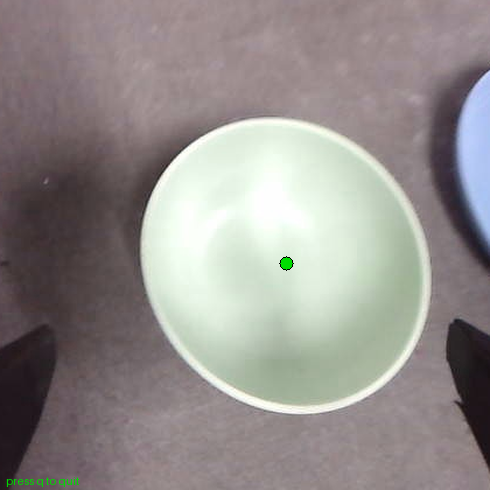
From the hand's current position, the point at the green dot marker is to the right.
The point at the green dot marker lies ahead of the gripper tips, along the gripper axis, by 159 mm.
